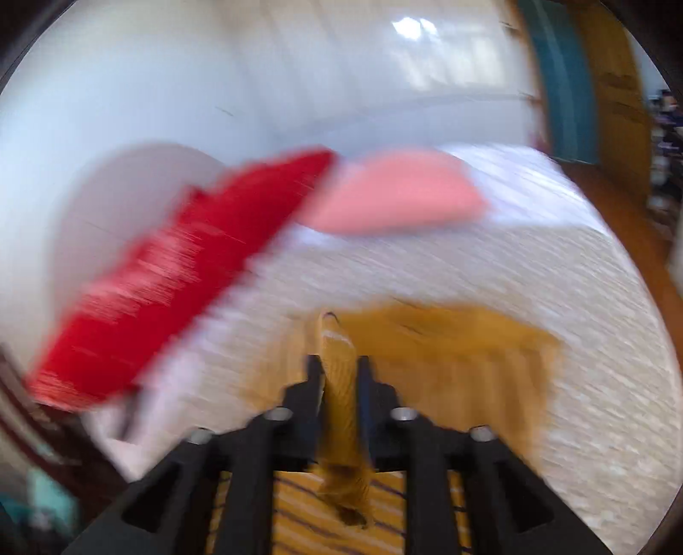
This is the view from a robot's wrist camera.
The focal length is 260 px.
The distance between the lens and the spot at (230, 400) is 375 millimetres.
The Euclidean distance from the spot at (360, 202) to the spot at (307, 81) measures 1842 millimetres.
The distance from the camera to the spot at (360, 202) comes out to 542 millimetres.
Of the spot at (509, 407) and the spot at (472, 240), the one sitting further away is the spot at (472, 240).
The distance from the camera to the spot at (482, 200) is 423 millimetres.
